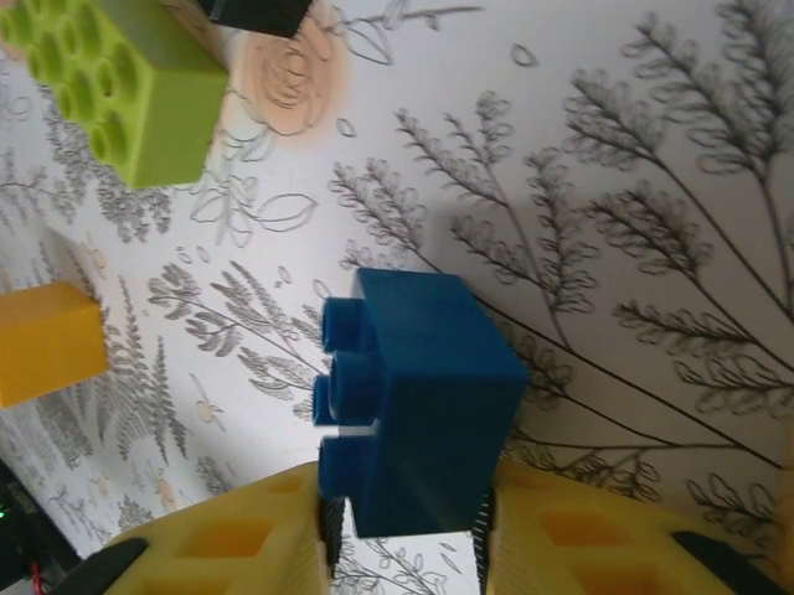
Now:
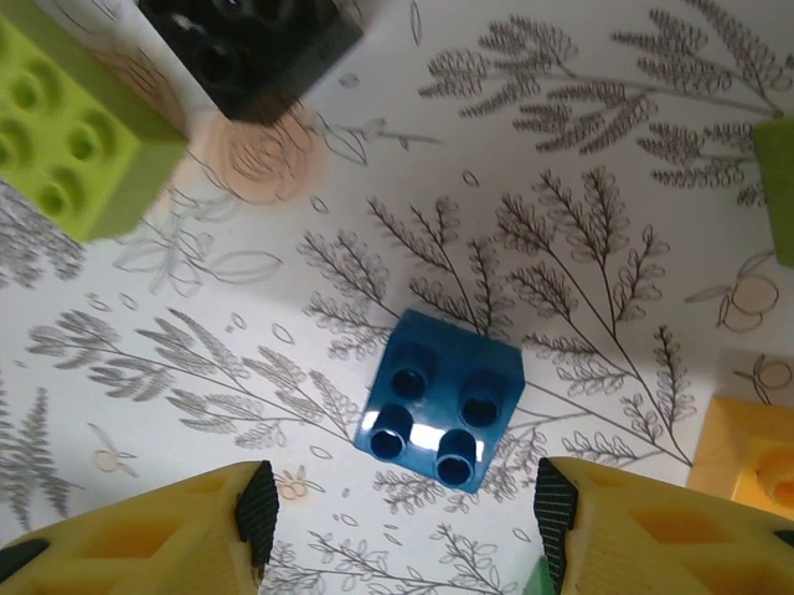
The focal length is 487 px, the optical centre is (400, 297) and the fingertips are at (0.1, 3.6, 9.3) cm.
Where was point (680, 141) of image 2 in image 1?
out of view
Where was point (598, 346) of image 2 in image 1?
[754, 329]
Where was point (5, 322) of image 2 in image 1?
[134, 275]
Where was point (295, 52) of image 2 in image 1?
out of view
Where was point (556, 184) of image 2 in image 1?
[666, 37]
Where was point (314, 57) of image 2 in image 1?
out of view
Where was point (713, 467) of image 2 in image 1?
out of view
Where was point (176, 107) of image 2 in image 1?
[216, 36]
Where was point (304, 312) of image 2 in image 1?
[341, 266]
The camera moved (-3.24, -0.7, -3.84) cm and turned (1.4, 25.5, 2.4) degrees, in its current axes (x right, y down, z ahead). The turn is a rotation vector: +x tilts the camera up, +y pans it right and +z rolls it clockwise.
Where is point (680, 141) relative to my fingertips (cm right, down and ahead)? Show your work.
In image 1: out of view, so can't triangulate
Depth by eye ≈ 10.3 cm
Right of the camera = (x - centre x) · depth / focal length = (680 - 400) · 10.3 / 487 = 5.9 cm
Down from the camera = (y - centre y) · depth / focal length = (141 - 297) · 10.3 / 487 = -3.3 cm
From the fingertips = (right, down, depth) - fingertips = (5.9, -3.3, 10.3) - (0.1, 3.6, 9.3) = (5.8, -6.9, 1.0) cm
Between the fingers? no
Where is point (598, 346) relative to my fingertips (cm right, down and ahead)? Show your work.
In image 1: (754, 329)
Lens distortion: small
With the camera's turn undone = (754, 329) rotated by (-1.4, -25.5, -2.4) degrees = (492, 326)
Disparity in x = 492 - 598 = -106 px
Pixels from centre = 492 - 400 = 92 px
Depth = (focal length · move right - pixels from centre · move ahead) / disparity = (487 · (-3.24) - 92 · (-3.84)) / (-106) = (-1577.88 - (-353.28)) / (-106) = -1224.6 / (-106) = 11.6 cm
Right of the camera = (x - centre x) · depth / focal length = (598 - 400) · 11.6 / 487 = 4.7 cm
Down from the camera = (y - centre y) · depth / focal length = (346 - 297) · 11.6 / 487 = 1.2 cm
From the fingertips = (right, down, depth) - fingertips = (4.7, 1.2, 11.6) - (0.1, 3.6, 9.3) = (4.6, -2.4, 2.3) cm
Between the fingers? no
